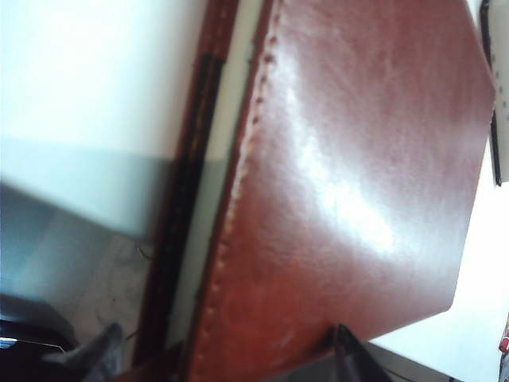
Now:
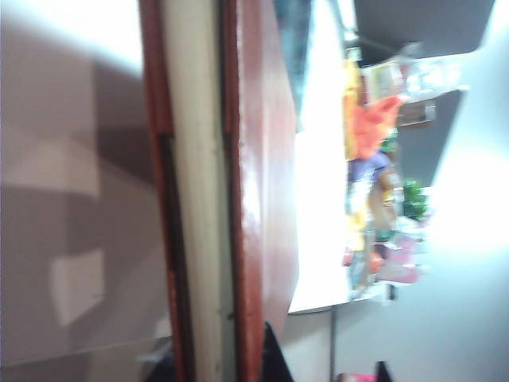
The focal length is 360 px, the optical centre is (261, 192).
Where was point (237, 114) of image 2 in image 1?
moved
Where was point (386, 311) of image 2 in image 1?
out of view
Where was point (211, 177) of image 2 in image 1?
moved
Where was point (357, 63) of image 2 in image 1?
out of view
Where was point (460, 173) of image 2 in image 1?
out of view
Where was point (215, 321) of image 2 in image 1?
moved
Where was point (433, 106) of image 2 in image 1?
out of view
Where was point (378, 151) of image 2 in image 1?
out of view
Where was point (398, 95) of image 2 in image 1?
out of view
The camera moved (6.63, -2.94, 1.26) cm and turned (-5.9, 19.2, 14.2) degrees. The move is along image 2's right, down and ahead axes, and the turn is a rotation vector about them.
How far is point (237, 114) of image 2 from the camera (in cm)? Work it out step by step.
Same point in image 1: it moved, so can't triangulate
Depth by eye ≈ 7.1 cm
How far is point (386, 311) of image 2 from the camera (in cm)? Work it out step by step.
Same point in image 1: out of view, so can't triangulate
Depth by eye ≈ 338.4 cm
